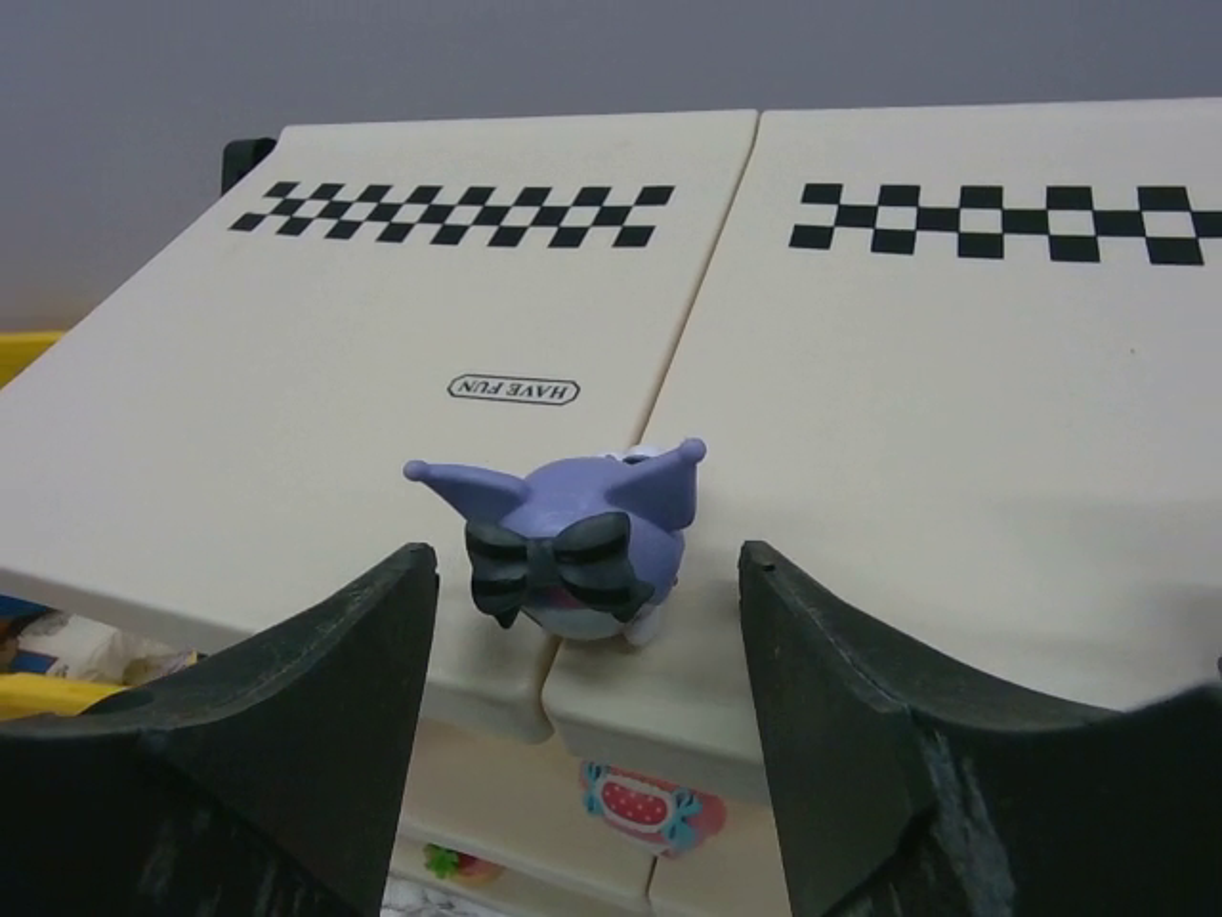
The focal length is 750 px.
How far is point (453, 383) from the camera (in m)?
0.22
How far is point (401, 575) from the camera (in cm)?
12.4
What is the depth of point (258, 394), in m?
0.23
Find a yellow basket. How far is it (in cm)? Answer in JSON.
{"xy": [20, 348], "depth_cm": 66.9}
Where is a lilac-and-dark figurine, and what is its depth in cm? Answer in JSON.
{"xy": [575, 543], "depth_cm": 12.1}
